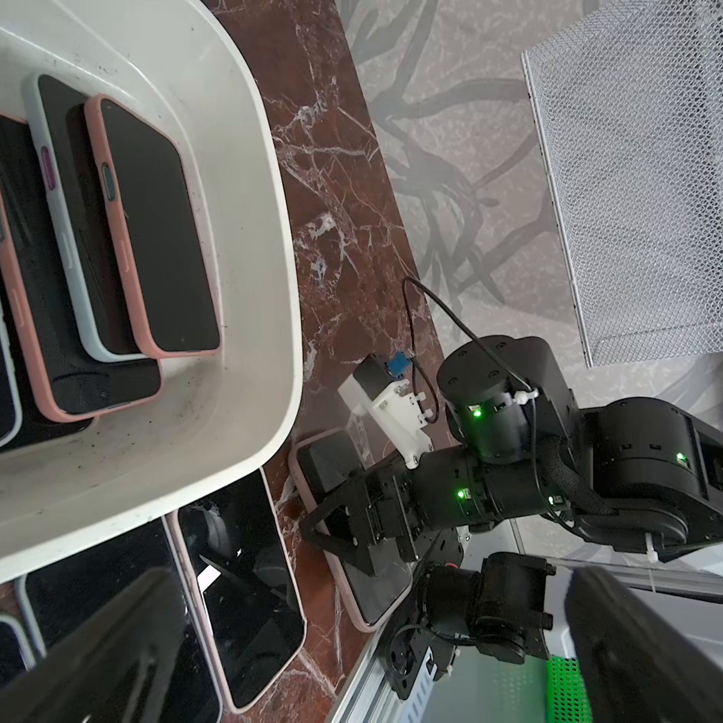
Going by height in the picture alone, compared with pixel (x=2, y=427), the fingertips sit lower.
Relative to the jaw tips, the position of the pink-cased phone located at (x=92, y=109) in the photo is higher.
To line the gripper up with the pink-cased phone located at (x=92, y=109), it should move 159 mm left and 103 mm up.
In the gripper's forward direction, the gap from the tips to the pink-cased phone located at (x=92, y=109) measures 202 mm.
